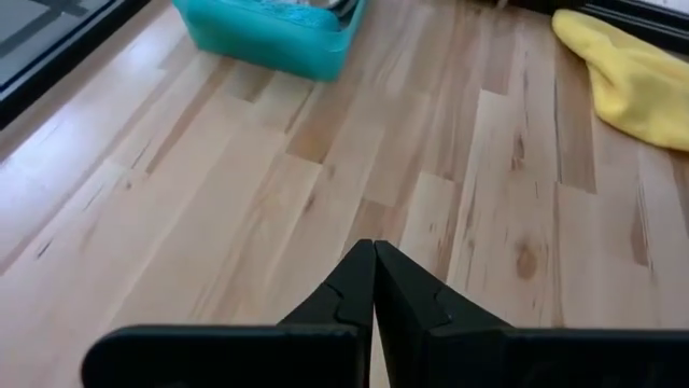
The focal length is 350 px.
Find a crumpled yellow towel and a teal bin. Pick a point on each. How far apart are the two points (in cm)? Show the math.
Crumpled yellow towel: at (634, 77), depth ≈ 39.3 cm
Teal bin: at (270, 32), depth ≈ 34.4 cm
Difference across the image ≈ 40.4 cm
Depth difference = 39.3 - 34.4 = 4.9 cm
Total distance = sqrt(difference across the image^2 + depth difference^2) = sqrt(40.4^2 + 4.9^2) = 40.7 cm
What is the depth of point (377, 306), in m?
0.092
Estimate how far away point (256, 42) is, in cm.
35.7
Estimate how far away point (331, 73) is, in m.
0.374
